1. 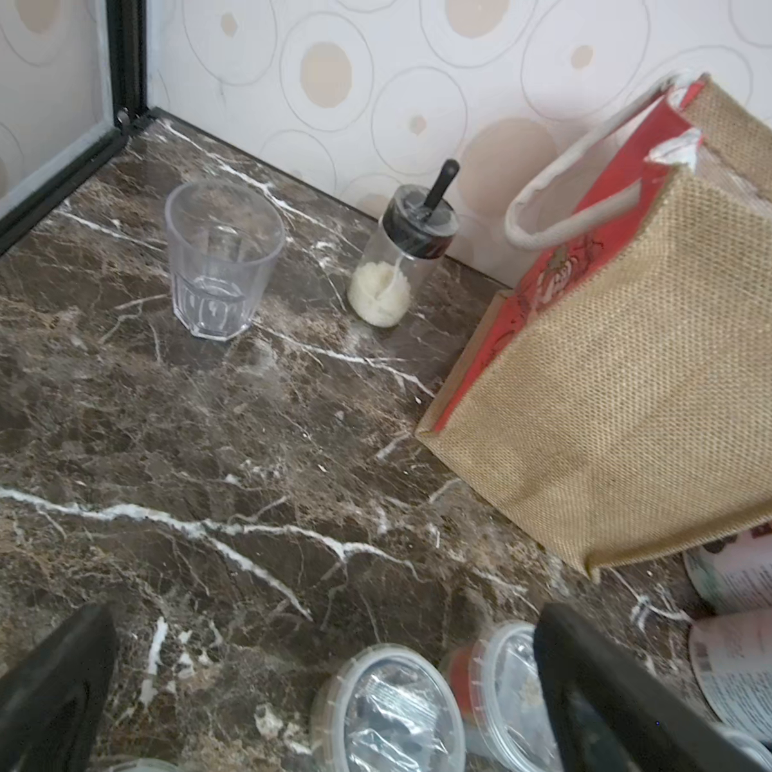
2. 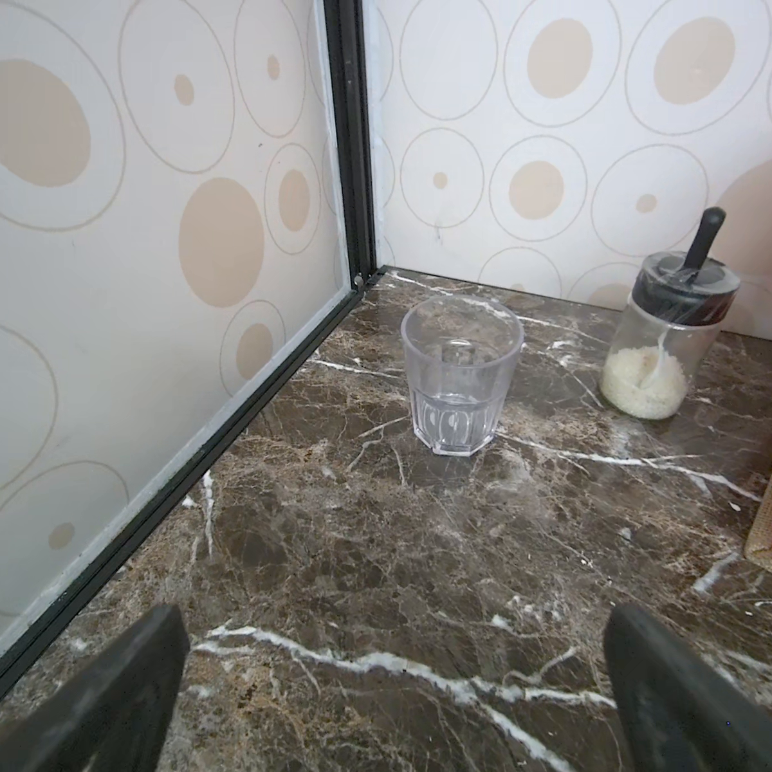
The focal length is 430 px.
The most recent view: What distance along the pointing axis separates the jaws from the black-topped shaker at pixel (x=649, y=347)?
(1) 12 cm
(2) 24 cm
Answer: (2)
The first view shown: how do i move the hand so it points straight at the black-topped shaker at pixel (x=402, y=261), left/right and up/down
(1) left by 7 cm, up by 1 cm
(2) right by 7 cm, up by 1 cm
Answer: (2)
